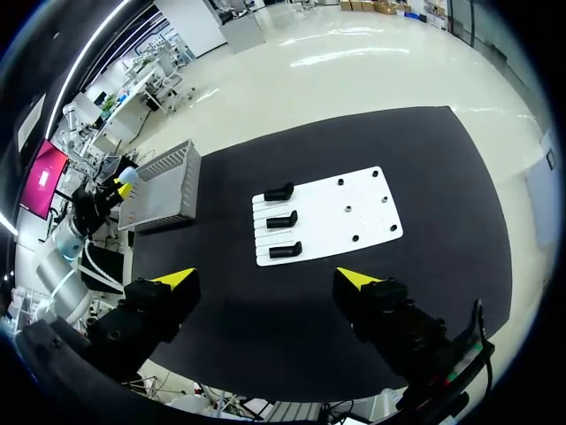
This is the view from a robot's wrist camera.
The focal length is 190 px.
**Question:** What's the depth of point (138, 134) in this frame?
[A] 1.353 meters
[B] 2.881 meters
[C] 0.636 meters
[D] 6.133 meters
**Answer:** [B]

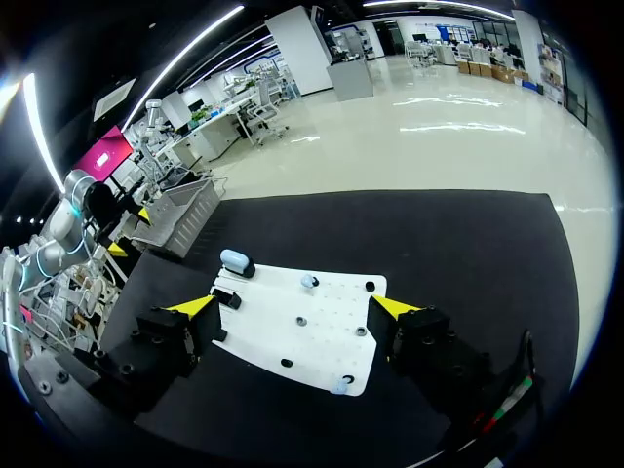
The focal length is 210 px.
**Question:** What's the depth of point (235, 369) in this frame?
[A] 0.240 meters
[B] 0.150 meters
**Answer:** [A]

